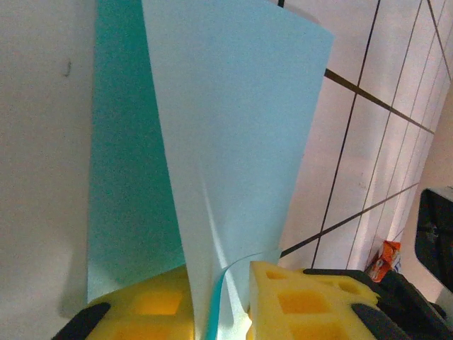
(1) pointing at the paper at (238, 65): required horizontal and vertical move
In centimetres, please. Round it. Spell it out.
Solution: right zero centimetres / up six centimetres
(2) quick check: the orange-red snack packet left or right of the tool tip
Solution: right
